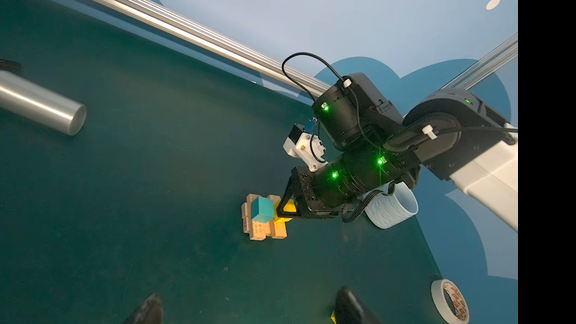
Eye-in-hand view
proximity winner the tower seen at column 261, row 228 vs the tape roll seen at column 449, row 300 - the tower
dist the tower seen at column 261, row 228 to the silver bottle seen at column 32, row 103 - 36.6 cm
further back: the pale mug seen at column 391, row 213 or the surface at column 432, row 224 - the surface at column 432, row 224
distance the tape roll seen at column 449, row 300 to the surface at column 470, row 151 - 58.7 cm
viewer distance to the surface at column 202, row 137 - 46.8 cm
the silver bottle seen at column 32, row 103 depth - 29.6 cm
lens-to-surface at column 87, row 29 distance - 45.0 cm
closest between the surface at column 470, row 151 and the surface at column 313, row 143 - the surface at column 470, row 151
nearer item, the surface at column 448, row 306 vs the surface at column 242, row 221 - the surface at column 242, row 221
